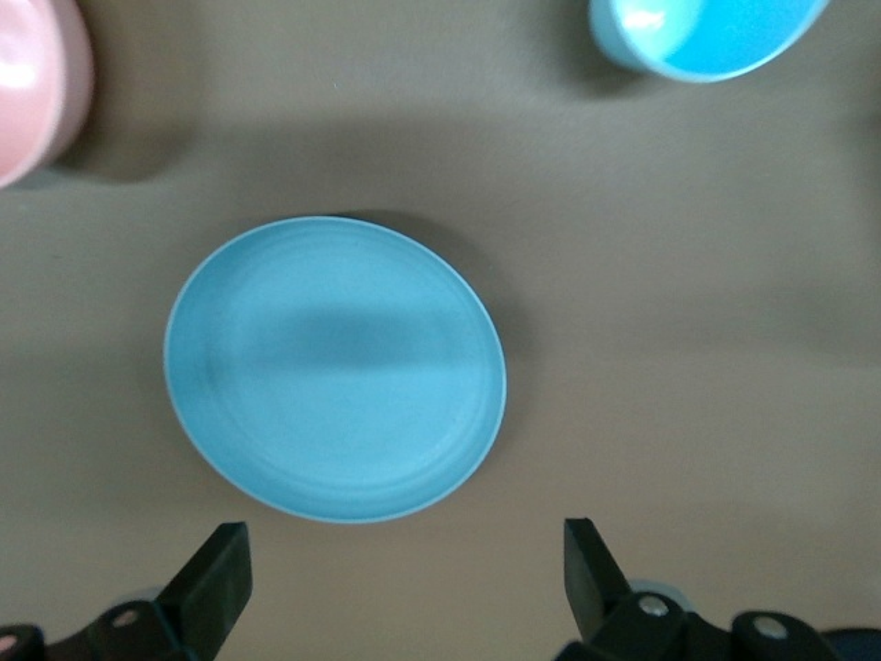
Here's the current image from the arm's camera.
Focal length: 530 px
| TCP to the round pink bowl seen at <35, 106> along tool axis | 5 inches |
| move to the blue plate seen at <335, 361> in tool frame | left 2 inches, up 1 inch, forward 7 inches |
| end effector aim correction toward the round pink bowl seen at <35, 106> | left 8 inches, up 6 inches |
